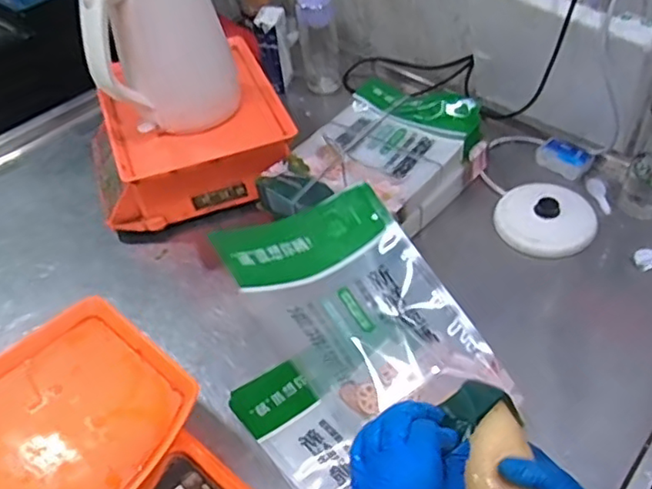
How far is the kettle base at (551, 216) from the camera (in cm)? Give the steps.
Endpoints: (493, 220), (597, 220)
Physical size ≈ 15.0 cm
Size in the image = 597 - 493 = 104 px
Focal length ≈ 600 px
Distance from the camera = focal length × physical size / size in the image = 600 × 15.0 / 104 = 86.5 cm
